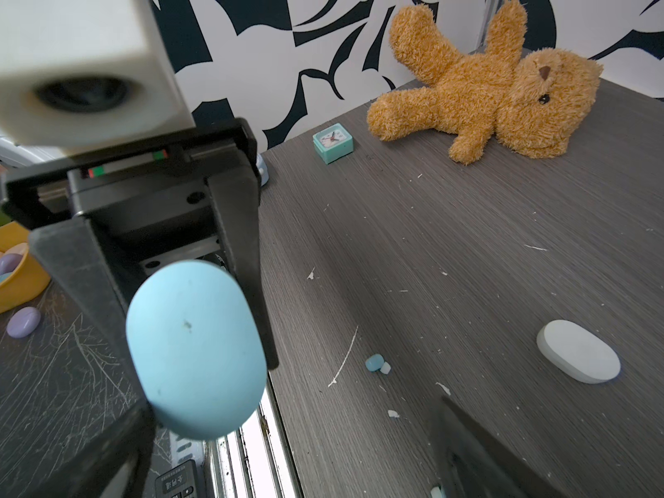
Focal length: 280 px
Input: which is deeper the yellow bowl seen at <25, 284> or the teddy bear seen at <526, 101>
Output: the yellow bowl
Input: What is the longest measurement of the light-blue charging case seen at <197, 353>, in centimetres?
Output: 5.8 centimetres
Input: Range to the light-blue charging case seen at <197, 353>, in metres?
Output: 0.090 metres
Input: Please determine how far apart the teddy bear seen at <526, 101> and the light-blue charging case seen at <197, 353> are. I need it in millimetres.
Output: 523 millimetres
